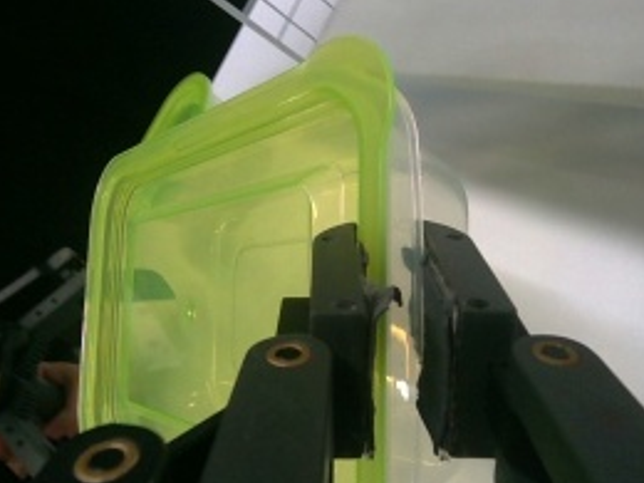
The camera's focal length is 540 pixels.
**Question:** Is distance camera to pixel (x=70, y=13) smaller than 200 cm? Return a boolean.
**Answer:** True

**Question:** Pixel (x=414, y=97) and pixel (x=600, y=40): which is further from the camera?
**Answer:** Pixel (x=414, y=97)

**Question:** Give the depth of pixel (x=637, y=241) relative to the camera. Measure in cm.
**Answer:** 15.8 cm

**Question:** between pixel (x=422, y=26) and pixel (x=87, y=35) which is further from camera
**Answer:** Pixel (x=87, y=35)

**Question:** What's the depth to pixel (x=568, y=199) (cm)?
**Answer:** 18.2 cm

